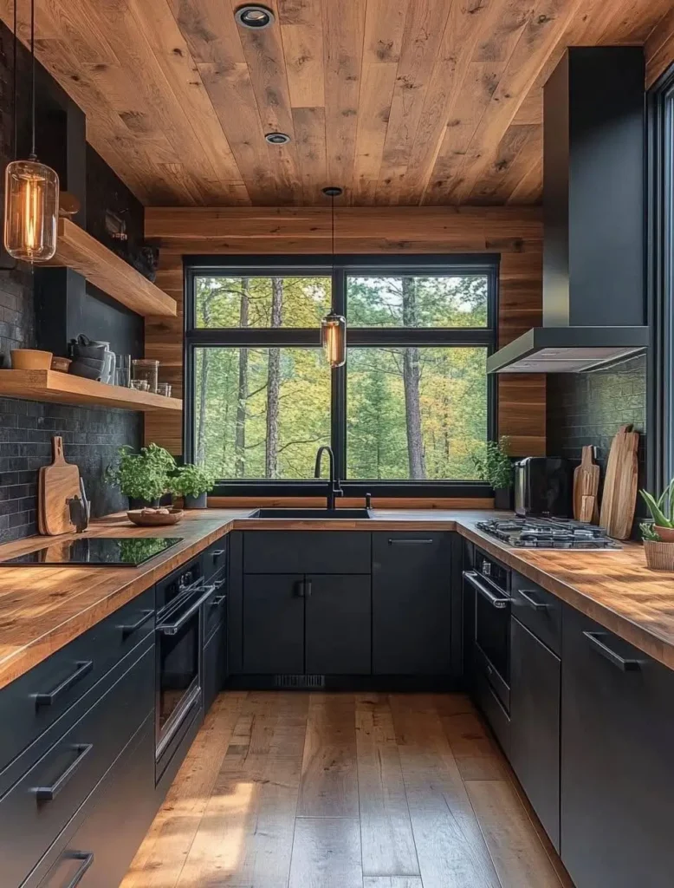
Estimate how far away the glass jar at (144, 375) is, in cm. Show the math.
Opposite edges: (146, 358), (146, 390)
Actual size ~ 16.0 cm
Size in the image = 390 - 358 = 32 px
Focal length ~ 730 px
Depth = focal length * actual size / size in the image = 730 * 16.0 / 32 = 365.0 cm
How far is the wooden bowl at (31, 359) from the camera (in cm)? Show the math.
Opposite edges: (10, 358), (52, 360)
Actual size ~ 13.8 cm
Size in the image = sqrt((52 - 10)**2 + (360 - 358)**2) = 42 px
Depth = focal length * actual size / size in the image = 730 * 13.8 / 42 = 239.9 cm
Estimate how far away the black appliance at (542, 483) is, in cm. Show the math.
Opposite edges: (542, 456), (542, 516)
Actual size ~ 29.7 cm
Size in the image = 516 - 456 = 60 px
Depth = focal length * actual size / size in the image = 730 * 29.7 / 60 = 361.4 cm
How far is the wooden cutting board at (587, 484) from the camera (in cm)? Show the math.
Opposite edges: (589, 445), (585, 522)
Actual size ~ 36.6 cm
Size in the image = sqrt((589 - 585)**2 + (522 - 445)**2) = 77 px
Depth = focal length * actual size / size in the image = 730 * 36.6 / 77 = 347.0 cm
